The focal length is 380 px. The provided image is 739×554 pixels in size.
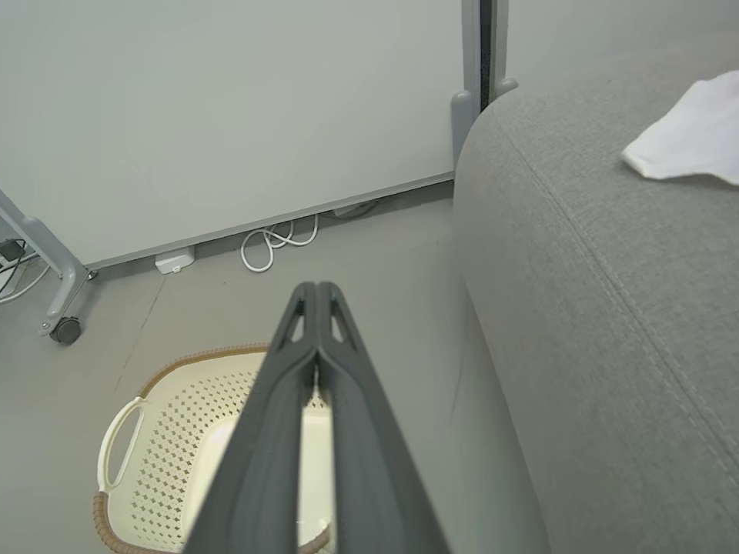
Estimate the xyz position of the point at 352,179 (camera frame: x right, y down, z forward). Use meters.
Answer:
(-0.038, -0.207, 0.797)

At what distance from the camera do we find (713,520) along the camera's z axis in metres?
0.167

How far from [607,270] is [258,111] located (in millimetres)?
625

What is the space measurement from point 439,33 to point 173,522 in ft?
2.745

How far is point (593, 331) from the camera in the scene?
0.799 feet

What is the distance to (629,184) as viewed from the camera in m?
0.274

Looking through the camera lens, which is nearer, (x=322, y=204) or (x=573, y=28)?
(x=573, y=28)

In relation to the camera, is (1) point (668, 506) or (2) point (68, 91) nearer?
(1) point (668, 506)

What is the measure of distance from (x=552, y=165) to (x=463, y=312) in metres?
0.372

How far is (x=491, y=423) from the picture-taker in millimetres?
530

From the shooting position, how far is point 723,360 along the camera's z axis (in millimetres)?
189

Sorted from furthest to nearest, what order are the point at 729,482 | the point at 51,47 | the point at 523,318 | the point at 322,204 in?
the point at 322,204
the point at 51,47
the point at 523,318
the point at 729,482

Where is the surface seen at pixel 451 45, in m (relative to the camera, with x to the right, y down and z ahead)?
(0.137, -0.391, 0.645)

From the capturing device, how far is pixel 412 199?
2.979 ft

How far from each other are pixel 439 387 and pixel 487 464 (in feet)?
0.392

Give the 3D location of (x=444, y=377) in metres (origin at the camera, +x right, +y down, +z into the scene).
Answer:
(0.111, 0.152, 0.587)

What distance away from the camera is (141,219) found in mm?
787

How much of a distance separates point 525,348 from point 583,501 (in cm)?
11.1

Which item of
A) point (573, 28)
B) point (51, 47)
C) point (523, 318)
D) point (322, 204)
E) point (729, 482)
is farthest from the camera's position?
point (322, 204)

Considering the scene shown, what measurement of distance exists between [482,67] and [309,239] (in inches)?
19.10

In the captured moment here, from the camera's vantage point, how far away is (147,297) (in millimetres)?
841

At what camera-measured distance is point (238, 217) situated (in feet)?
2.697
